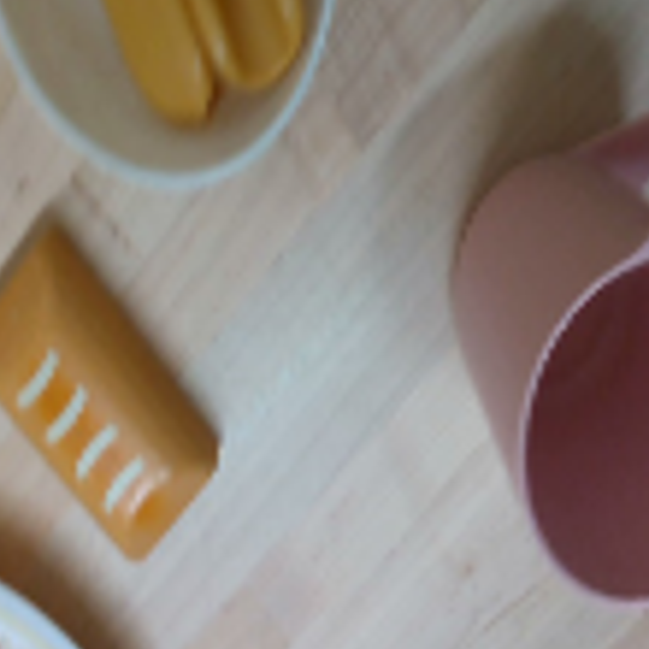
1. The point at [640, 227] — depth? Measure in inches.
I'd estimate 8.4 in.
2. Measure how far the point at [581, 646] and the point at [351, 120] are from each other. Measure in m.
Somewhere around 0.209 m.
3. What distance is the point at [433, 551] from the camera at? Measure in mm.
About 325 mm from the camera.
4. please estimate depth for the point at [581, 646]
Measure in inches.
About 13.3 in.
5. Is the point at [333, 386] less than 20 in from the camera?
yes
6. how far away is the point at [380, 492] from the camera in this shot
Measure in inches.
Looks like 12.5 in.
